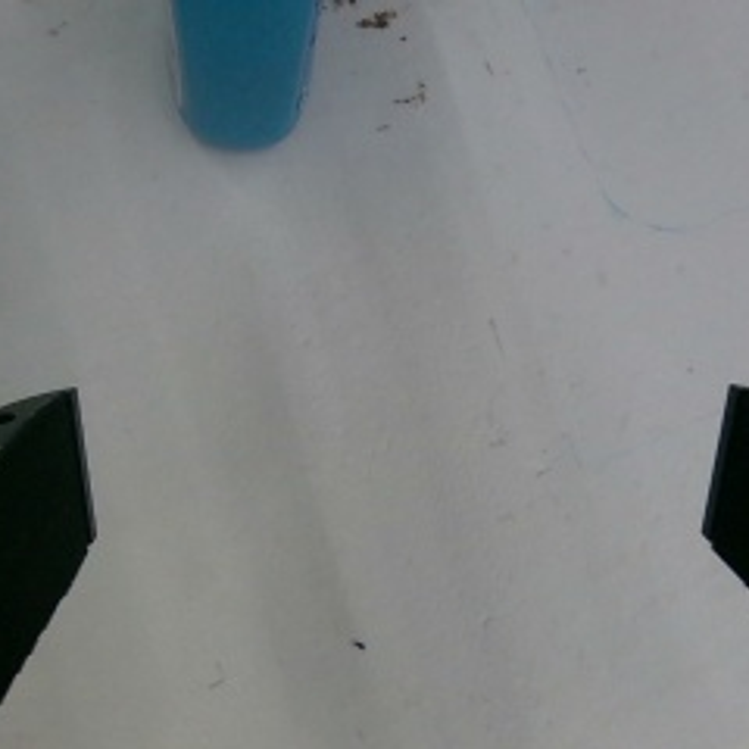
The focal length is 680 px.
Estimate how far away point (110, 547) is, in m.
0.227
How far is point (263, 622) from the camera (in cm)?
23.2
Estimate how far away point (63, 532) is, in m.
0.091
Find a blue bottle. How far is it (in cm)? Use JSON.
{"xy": [244, 39], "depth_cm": 18.0}
